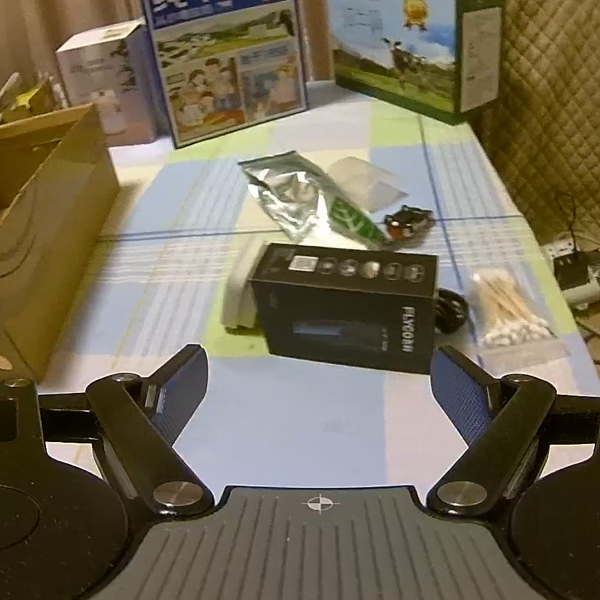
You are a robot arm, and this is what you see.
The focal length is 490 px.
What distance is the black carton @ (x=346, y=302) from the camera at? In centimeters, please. In this image, the depth of the black carton @ (x=346, y=302) is roughly 32.1 cm.
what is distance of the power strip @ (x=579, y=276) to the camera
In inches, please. Seen from the camera, the power strip @ (x=579, y=276) lies at a depth of 29.5 in.
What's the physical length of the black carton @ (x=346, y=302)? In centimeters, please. The overall length of the black carton @ (x=346, y=302) works out to 12.7 cm.
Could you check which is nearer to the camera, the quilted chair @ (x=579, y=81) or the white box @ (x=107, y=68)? Weighing the quilted chair @ (x=579, y=81) against the white box @ (x=107, y=68) for camera distance, the nearer is the white box.
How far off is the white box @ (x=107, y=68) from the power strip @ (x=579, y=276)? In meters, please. The power strip @ (x=579, y=276) and the white box @ (x=107, y=68) are 0.839 m apart.
